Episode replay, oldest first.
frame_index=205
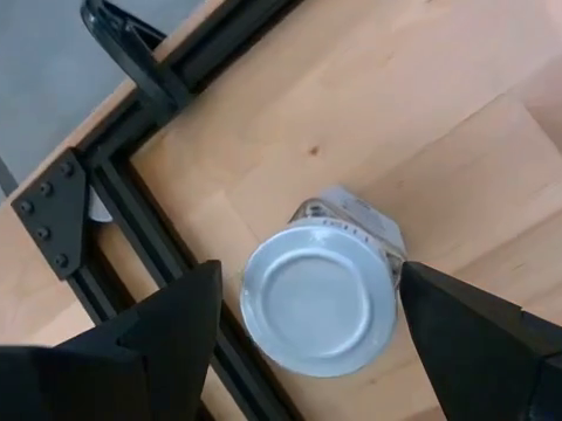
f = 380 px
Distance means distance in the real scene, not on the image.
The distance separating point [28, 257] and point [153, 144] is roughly 5 in.
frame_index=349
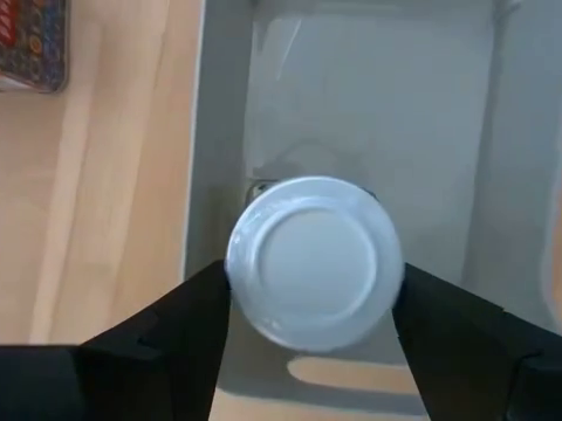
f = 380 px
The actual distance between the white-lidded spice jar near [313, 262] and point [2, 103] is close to 8 in.
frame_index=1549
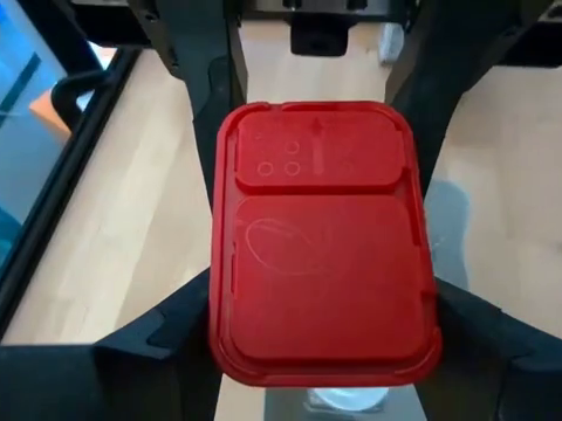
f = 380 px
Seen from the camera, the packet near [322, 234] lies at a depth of 3 in.
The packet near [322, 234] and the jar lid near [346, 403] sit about 10 in from each other.
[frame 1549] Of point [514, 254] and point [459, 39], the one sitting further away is point [514, 254].
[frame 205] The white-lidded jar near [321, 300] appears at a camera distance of 4 in.
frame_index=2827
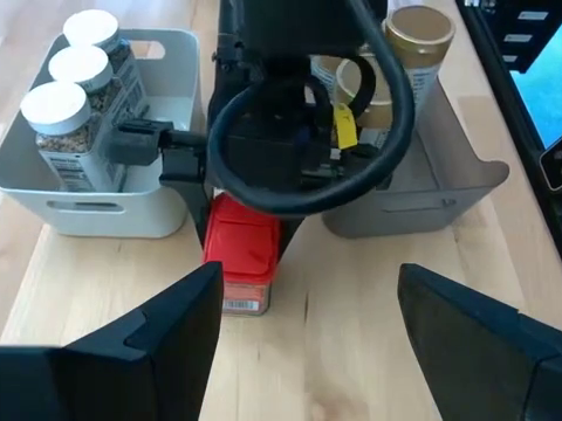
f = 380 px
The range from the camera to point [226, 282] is 9 in.
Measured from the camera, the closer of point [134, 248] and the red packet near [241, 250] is the red packet near [241, 250].
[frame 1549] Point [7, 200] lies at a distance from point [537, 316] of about 70 in.
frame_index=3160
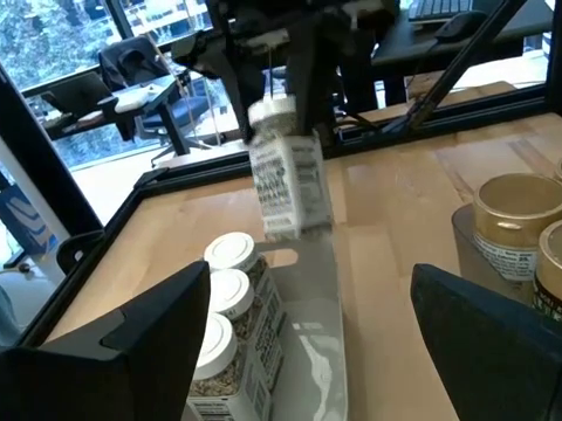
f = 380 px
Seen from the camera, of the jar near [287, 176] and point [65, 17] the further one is point [65, 17].
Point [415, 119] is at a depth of 24 in.
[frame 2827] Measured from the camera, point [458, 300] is 3 in away.
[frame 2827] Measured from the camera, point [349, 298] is 13 in away.
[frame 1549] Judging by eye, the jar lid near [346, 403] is 11 in from the camera.
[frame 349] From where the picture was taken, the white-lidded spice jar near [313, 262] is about 4 in away.
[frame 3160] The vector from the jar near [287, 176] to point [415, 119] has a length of 16 in.
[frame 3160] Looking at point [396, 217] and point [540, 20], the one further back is point [540, 20].
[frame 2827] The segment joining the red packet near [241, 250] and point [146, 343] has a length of 7 in.
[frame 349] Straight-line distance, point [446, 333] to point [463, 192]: 6 in.
